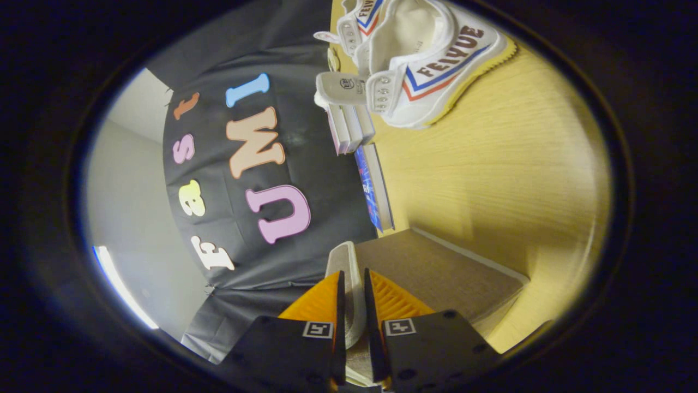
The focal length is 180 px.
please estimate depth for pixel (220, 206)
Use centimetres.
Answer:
83.2
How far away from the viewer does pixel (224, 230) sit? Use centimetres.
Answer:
85.4
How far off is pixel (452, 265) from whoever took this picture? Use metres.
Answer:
0.159
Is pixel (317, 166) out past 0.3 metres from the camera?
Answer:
yep
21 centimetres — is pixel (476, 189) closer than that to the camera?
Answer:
yep
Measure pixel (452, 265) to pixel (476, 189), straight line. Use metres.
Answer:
0.094
